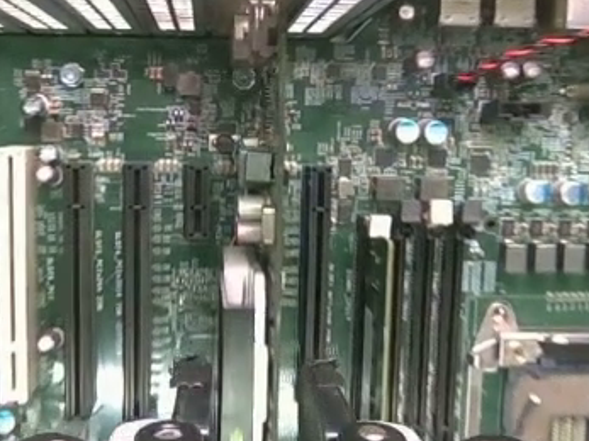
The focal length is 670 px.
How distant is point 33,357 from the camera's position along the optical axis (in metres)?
0.223

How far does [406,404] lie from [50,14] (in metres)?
0.177

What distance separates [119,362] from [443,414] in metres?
0.117

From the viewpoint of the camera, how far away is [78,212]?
222 mm

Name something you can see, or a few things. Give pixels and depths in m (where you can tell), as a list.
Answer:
- gpu (243, 312)
- large green motherboard (136, 111): 0.223 m
- processor socket (569, 382): 0.254 m

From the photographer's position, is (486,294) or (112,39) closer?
(112,39)

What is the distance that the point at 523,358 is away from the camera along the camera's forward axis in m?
0.248

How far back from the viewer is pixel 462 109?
237 mm

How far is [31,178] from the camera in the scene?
21.4 cm

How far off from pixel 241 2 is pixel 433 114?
97mm

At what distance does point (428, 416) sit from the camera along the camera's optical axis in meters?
0.249

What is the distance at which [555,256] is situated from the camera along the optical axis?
244 mm

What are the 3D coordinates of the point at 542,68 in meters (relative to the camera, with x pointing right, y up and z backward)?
(0.083, 0.052, -0.234)

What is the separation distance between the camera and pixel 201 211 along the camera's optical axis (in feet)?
0.750

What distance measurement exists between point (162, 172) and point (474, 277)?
0.116 m

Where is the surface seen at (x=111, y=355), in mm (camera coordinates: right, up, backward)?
(-65, -47, -232)

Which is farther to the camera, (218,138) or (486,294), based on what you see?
(486,294)
